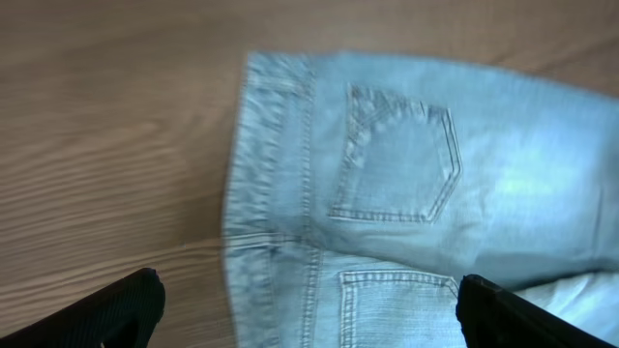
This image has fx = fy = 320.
1. The denim at (424,167) is to the right of the end effector, true? (yes/no)
yes
2. how far till the fingertips are even with the denim at (424,167)
Report lengths in centimetres. Reply in plain English.
In the gripper's forward direction, the gap from the tips to the denim at (424,167) measures 22.4 centimetres.
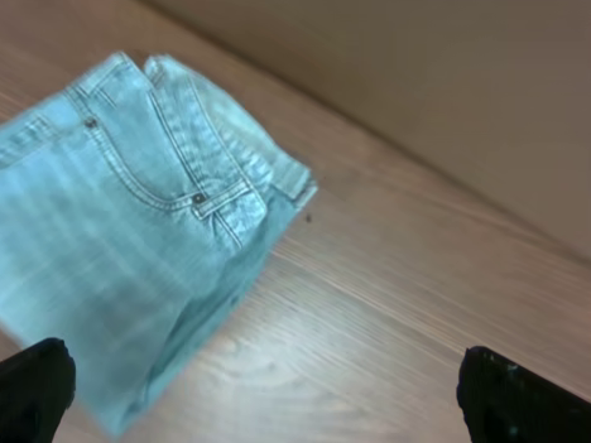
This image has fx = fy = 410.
3. The denim is to the right of the end effector, true? (yes/no)
no
4. how far till the fingertips are even with the denim
Report lengths in centimetres. Reply in plain English.
In the gripper's forward direction, the gap from the tips to the denim measures 21.7 centimetres.
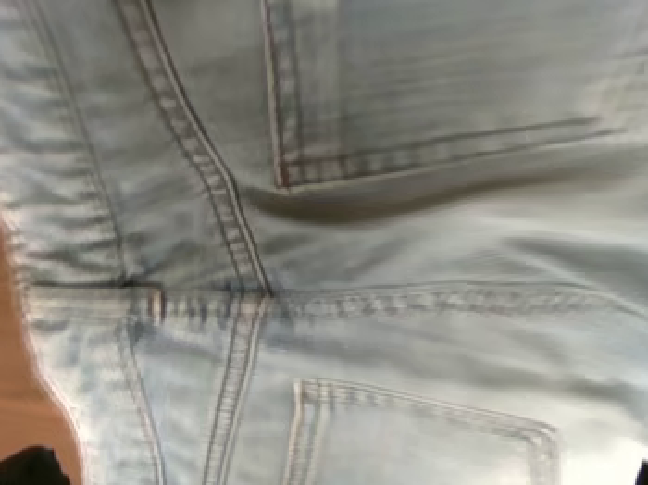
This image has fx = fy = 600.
5. The denim is to the right of the end effector, true? (yes/no)
yes
6. how far till the fingertips are even with the denim
Report lengths in centimetres. Reply in plain English.
In the gripper's forward direction, the gap from the tips to the denim measures 12.4 centimetres.
